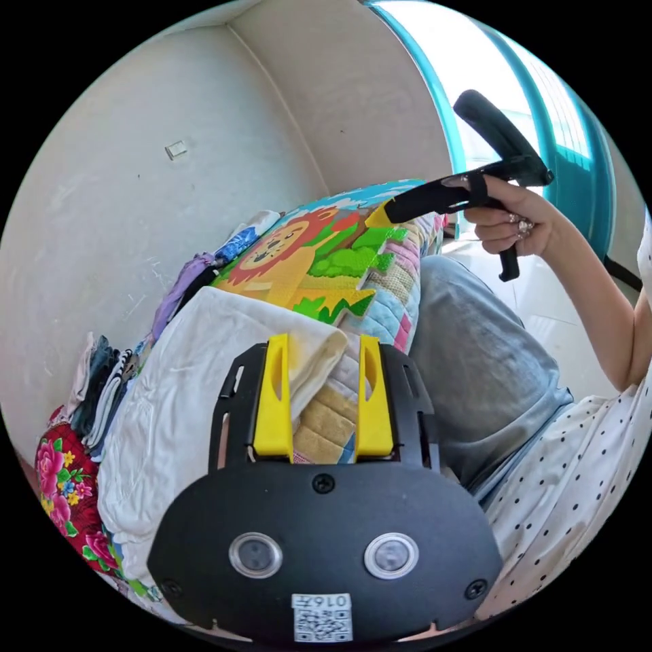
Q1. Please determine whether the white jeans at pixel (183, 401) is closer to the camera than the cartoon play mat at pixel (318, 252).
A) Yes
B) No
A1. A

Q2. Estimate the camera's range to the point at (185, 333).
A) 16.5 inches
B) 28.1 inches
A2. A

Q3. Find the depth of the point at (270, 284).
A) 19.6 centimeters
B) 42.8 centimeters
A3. B

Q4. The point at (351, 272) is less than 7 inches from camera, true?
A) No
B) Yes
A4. A

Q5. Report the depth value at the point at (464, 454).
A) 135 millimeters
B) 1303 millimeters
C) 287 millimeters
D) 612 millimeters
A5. C

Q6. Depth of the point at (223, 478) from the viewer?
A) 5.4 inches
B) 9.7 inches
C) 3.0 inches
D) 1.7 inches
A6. D

